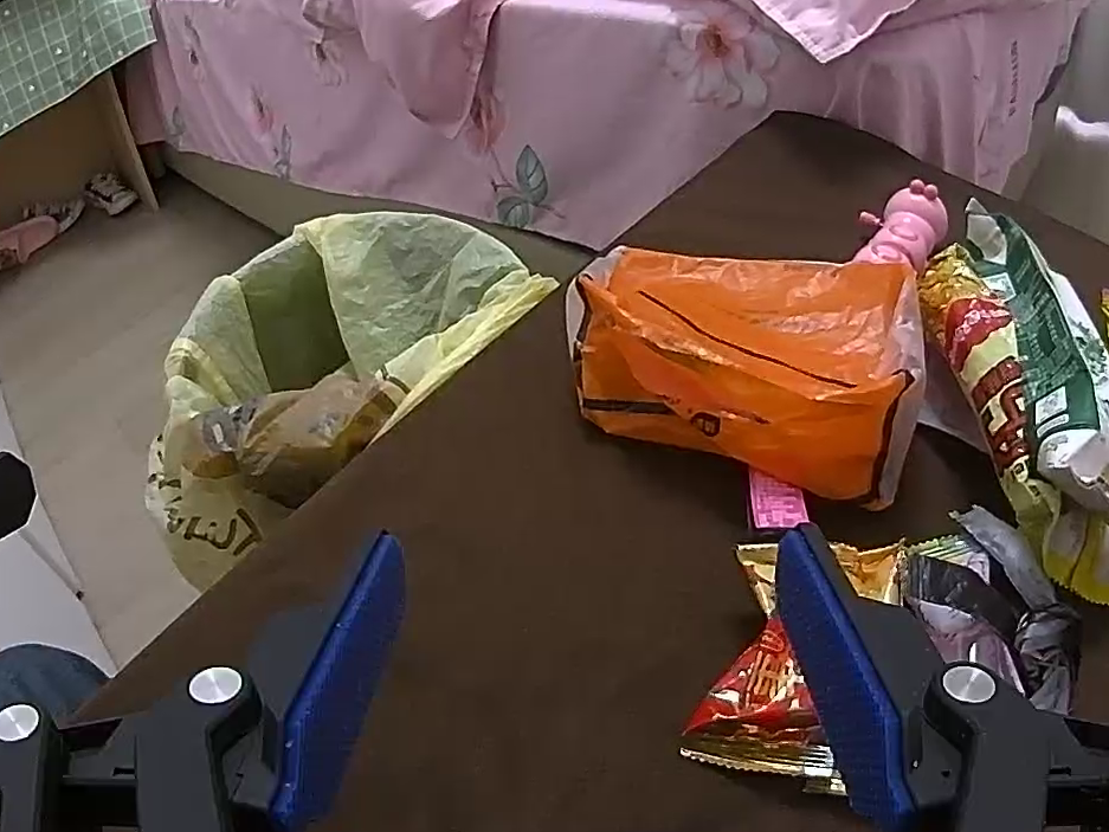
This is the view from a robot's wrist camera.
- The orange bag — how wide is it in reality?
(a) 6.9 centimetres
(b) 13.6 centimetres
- b
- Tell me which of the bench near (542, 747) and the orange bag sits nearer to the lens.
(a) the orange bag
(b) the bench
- b
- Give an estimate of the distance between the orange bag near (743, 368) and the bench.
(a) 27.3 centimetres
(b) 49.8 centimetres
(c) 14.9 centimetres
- c
